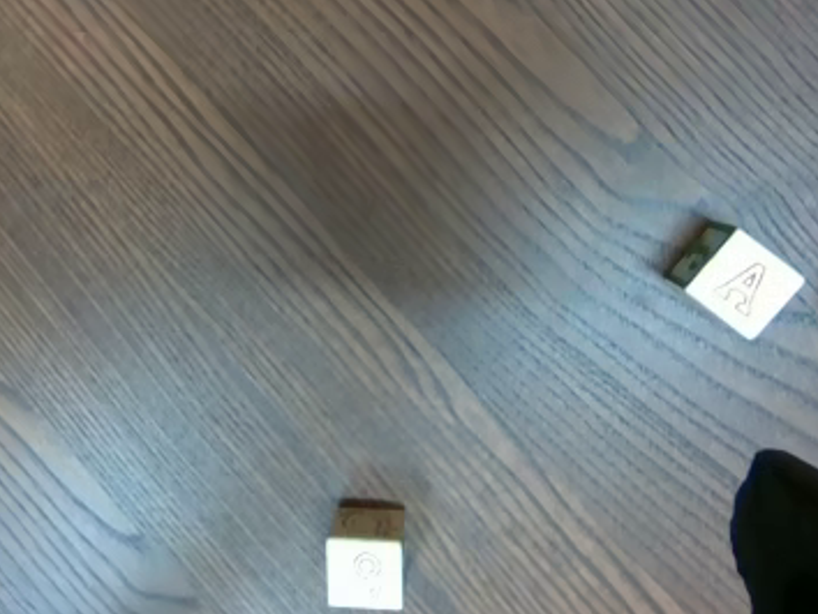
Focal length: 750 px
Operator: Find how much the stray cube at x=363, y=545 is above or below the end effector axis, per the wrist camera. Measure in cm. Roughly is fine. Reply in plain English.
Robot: 18cm down relative to the gripper axis.
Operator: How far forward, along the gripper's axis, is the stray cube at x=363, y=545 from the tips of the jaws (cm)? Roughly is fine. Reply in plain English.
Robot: Close to 14cm.
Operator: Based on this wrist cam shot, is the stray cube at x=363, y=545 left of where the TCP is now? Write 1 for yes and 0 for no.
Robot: 0
